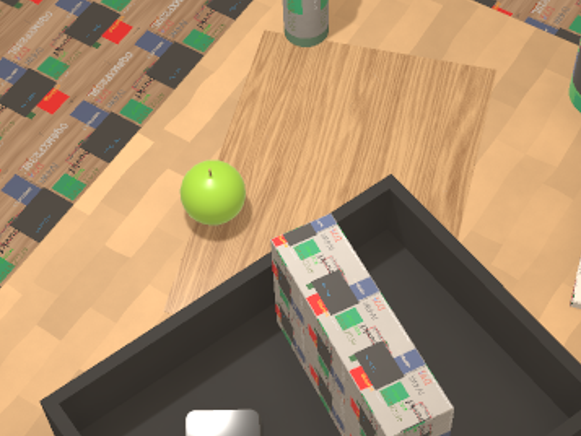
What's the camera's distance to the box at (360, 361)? Around 1.09 m
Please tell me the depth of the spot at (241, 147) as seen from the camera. Around 1.40 m
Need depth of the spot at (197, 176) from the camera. Around 1.31 m
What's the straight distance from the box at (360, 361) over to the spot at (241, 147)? Around 0.38 m
